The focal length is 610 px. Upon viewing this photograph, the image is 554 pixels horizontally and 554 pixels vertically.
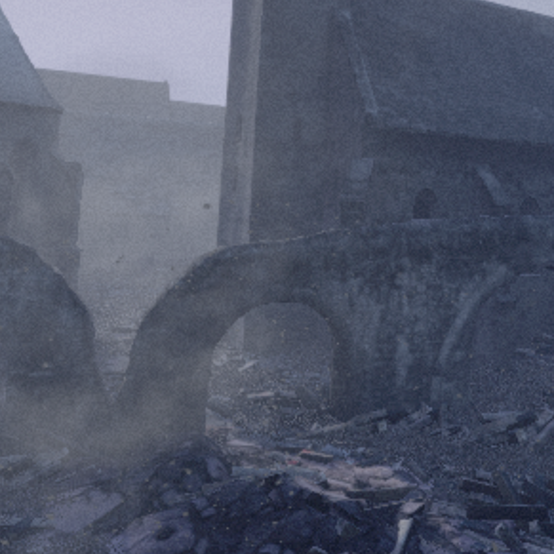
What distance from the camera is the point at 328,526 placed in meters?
9.40

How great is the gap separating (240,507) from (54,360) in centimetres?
512

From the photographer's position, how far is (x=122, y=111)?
52.3 m

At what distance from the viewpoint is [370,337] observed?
45.0 feet

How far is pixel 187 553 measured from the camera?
9663 millimetres

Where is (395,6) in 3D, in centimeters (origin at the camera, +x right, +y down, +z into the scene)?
(422, -978, 2030)

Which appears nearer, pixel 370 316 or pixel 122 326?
pixel 370 316

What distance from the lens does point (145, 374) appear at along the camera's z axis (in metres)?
12.5

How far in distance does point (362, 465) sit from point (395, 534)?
2.97 metres

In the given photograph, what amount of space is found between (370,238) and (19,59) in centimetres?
1657

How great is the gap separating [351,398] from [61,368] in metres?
5.82

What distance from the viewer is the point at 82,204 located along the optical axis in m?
36.8

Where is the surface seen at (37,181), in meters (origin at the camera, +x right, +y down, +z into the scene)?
(-8.55, -3.70, 23.44)

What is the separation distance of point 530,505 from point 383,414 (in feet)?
13.0

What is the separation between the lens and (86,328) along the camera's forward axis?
1339 cm

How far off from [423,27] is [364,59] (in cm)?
387

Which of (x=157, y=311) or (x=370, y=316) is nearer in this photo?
(x=157, y=311)

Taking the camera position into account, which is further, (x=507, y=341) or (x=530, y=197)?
(x=530, y=197)

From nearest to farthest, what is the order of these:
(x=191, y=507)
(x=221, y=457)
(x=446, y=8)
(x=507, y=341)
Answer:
(x=191, y=507) < (x=221, y=457) < (x=507, y=341) < (x=446, y=8)

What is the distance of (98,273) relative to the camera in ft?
103

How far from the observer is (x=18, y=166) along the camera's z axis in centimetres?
2315

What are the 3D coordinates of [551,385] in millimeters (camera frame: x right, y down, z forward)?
(7313, 2803, 16161)

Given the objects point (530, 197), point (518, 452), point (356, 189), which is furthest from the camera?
point (530, 197)
